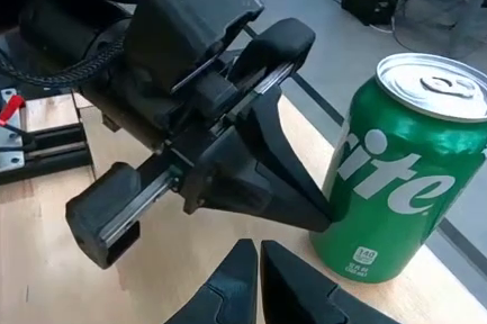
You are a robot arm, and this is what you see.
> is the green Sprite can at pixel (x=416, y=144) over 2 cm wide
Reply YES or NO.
YES.
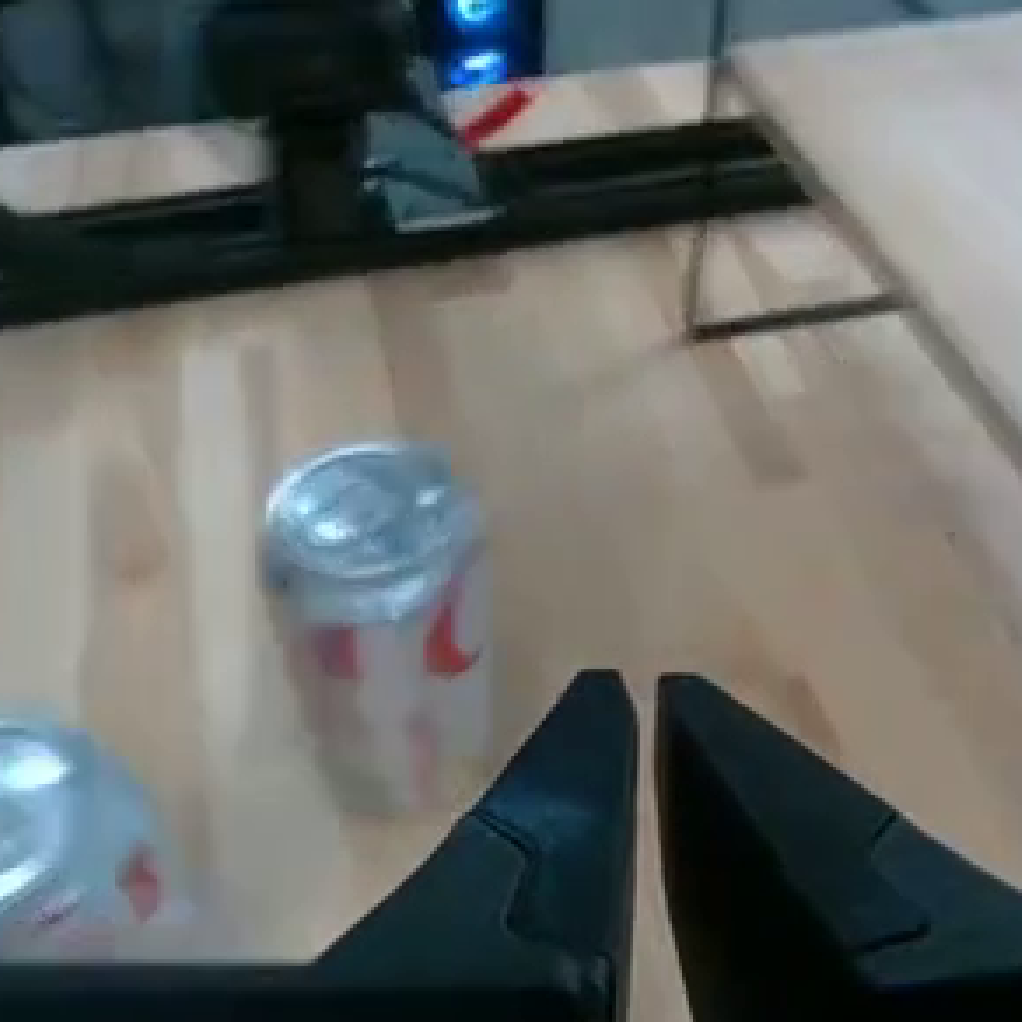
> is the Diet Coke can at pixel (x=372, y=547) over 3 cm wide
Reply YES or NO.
YES.
